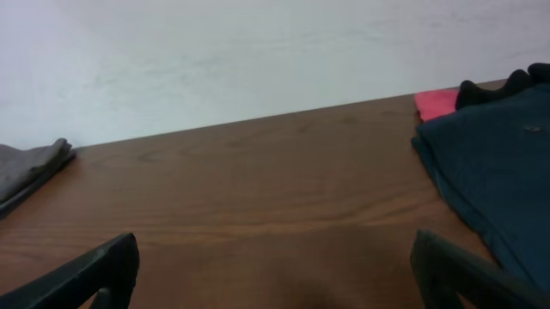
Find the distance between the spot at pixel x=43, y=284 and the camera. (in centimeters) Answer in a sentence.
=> In this image, the depth of the spot at pixel x=43, y=284 is roughly 6.4 cm.
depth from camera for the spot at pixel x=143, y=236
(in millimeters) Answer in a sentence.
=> From where the picture was taken, the spot at pixel x=143, y=236 is about 364 mm away.
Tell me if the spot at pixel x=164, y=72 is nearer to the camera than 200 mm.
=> no
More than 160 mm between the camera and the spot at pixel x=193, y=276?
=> yes
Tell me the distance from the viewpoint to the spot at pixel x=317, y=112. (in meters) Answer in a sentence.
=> From the viewpoint of this photo, the spot at pixel x=317, y=112 is 0.584 m away.
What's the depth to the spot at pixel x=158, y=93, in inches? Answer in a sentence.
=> In this image, the depth of the spot at pixel x=158, y=93 is roughly 23.4 in.
